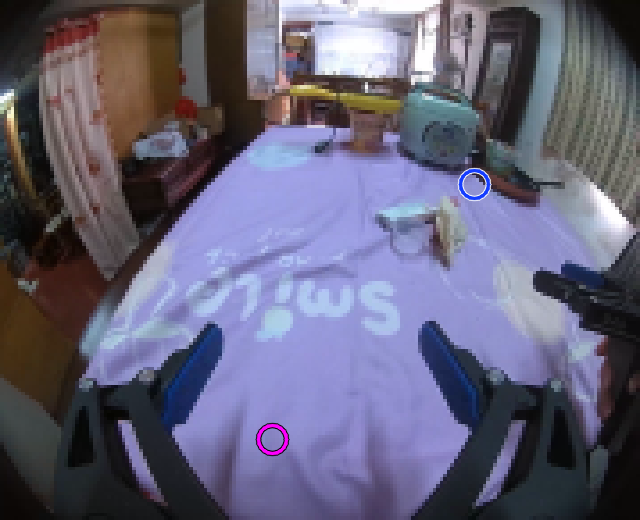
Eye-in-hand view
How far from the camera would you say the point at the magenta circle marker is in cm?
~15.6 centimetres.
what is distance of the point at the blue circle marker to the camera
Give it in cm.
~51.8 centimetres.
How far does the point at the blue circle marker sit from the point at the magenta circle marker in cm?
~65.1 centimetres.
